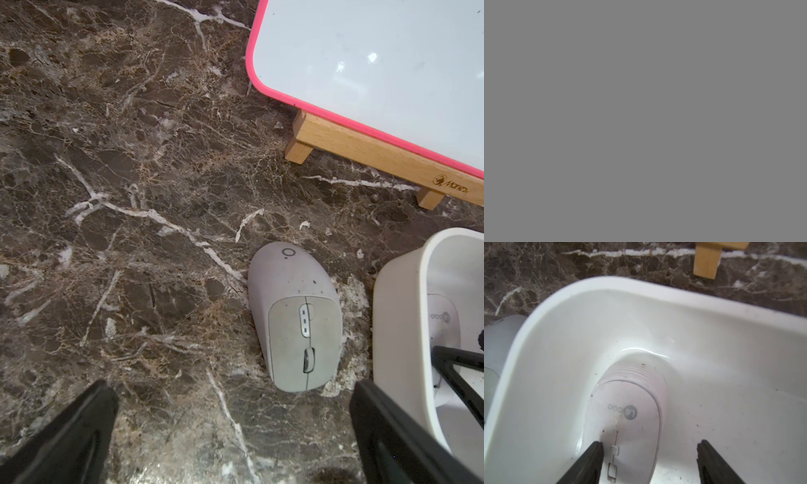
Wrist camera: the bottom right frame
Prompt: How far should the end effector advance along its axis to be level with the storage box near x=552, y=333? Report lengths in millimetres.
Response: around 17 mm

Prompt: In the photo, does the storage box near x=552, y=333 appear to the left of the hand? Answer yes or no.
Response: yes

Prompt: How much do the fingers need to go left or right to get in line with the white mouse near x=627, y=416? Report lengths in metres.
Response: left by 0.014 m

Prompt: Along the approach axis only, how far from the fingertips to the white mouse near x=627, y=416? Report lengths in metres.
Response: around 0.008 m

